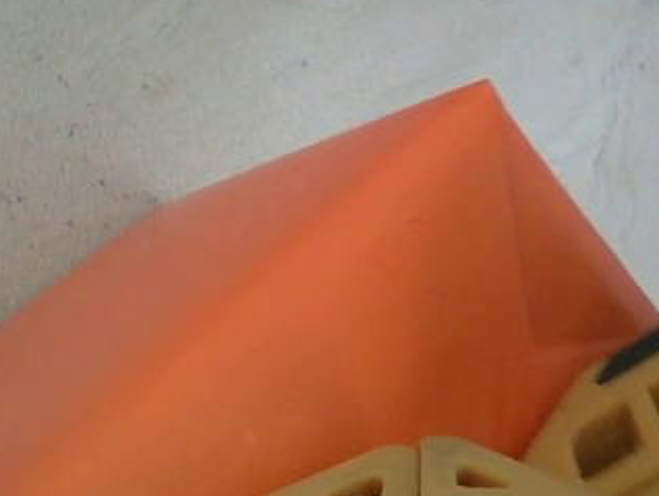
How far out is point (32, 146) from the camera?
0.237m

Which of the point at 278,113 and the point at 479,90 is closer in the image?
the point at 479,90

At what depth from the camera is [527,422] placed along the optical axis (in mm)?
123

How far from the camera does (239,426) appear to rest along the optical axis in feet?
0.325

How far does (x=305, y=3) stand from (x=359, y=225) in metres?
0.197

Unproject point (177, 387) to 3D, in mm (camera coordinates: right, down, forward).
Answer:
(-18, 16, 99)

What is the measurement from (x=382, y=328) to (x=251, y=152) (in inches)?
6.77

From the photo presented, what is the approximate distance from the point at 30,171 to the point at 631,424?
183 mm

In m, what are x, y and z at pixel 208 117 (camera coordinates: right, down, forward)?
(-0.039, -0.043, 0.267)

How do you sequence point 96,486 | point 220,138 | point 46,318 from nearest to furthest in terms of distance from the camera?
point 96,486, point 46,318, point 220,138

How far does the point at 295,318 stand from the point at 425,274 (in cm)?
2.2

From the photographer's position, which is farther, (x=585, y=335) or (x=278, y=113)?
(x=278, y=113)

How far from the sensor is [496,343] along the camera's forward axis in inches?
4.80

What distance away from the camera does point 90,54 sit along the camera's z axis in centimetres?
24.8

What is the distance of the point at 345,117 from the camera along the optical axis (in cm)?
29.9

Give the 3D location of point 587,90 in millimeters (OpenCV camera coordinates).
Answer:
(126, -77, 380)

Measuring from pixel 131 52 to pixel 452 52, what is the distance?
138 mm

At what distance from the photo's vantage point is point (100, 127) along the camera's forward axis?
9.75 inches

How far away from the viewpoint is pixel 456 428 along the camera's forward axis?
0.116 metres

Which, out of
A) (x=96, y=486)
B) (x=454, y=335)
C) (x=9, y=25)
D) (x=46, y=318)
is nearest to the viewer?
(x=96, y=486)

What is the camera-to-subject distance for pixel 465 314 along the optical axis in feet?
0.392

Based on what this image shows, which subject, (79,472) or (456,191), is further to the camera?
(456,191)

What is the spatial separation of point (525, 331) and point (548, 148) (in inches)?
9.88
